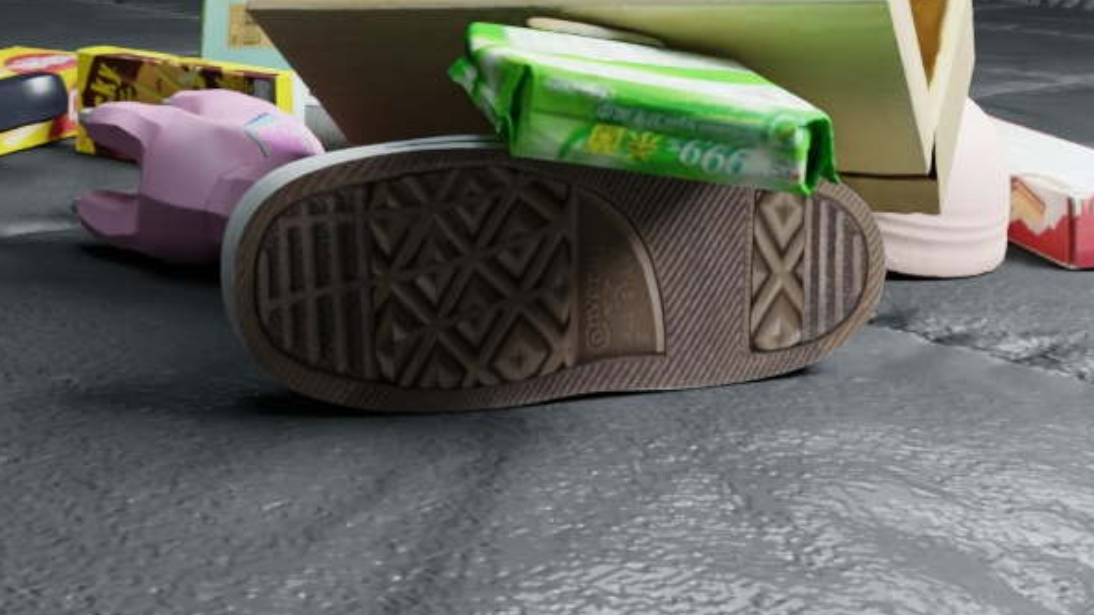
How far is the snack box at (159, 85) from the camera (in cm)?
95.1
